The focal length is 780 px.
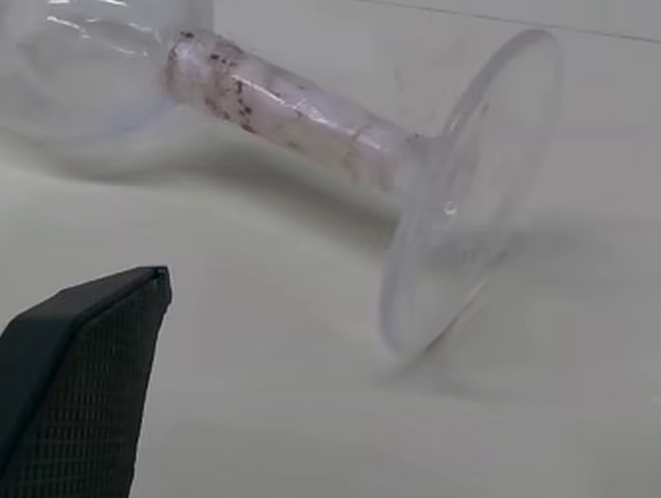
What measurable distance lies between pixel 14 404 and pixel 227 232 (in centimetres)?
12.9

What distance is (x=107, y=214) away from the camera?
0.20m

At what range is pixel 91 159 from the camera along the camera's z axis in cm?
21.2

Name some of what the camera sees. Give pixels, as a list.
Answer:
- wine glass (184, 70)

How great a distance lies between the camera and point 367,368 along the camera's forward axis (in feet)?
0.54

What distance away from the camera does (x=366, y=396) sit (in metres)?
0.16

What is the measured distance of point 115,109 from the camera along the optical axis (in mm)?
200

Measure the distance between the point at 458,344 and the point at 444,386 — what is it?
0.01 meters

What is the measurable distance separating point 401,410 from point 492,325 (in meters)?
0.03

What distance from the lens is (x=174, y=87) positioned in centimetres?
19.1

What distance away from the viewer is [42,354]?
72 mm

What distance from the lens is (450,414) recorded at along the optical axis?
0.511 feet

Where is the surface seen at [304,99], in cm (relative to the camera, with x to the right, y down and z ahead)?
(-0.6, -3.3, 17.2)

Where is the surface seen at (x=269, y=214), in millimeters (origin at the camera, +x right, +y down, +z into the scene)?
(-15, -9, 200)
